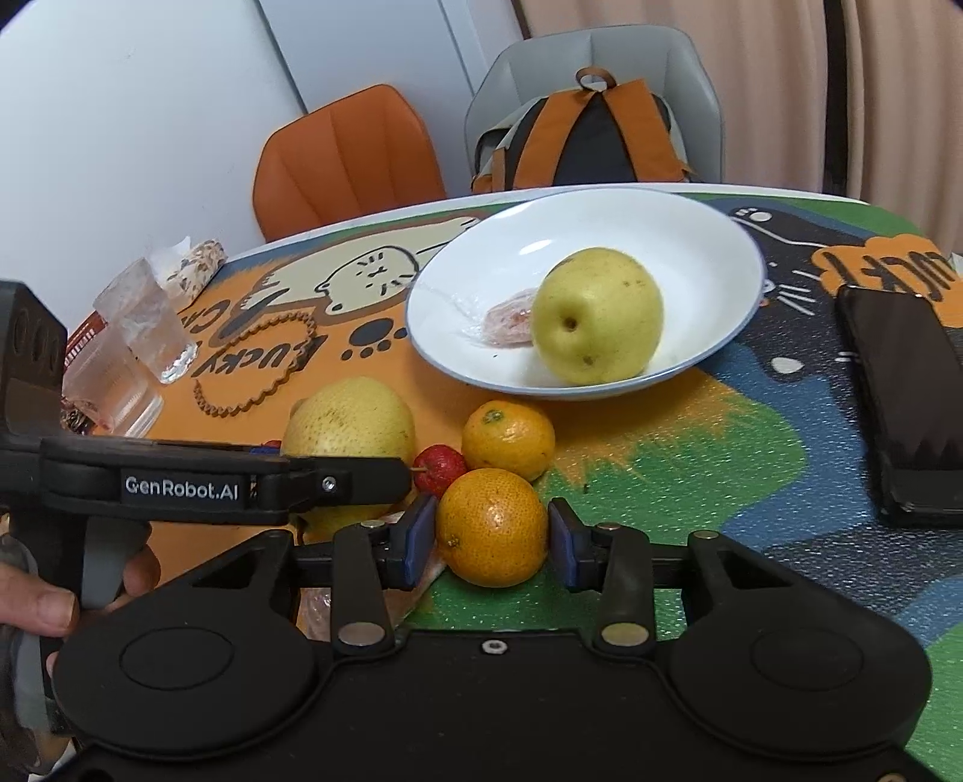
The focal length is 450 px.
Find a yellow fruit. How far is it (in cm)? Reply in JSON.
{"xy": [489, 520], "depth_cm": 13.2}
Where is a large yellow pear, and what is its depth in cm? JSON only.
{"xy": [596, 308], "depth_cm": 17.3}
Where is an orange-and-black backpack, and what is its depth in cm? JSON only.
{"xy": [583, 134], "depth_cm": 59.3}
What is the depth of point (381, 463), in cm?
15.8
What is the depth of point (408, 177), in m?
0.95
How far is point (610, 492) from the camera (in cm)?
18.6
